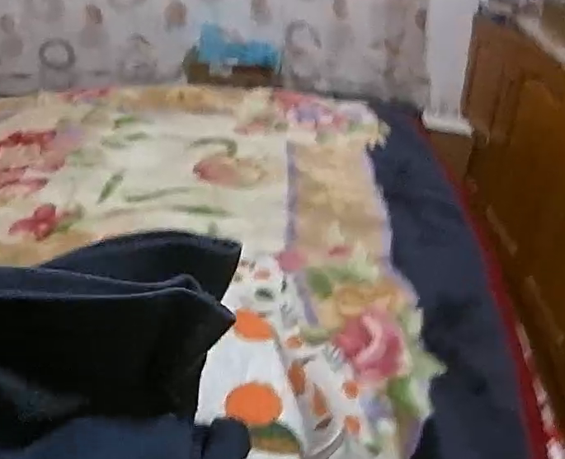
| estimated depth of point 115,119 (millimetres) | 1099 |
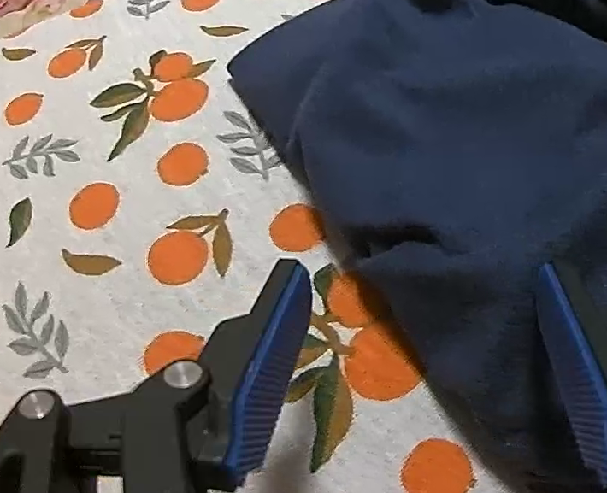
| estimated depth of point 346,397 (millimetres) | 152 |
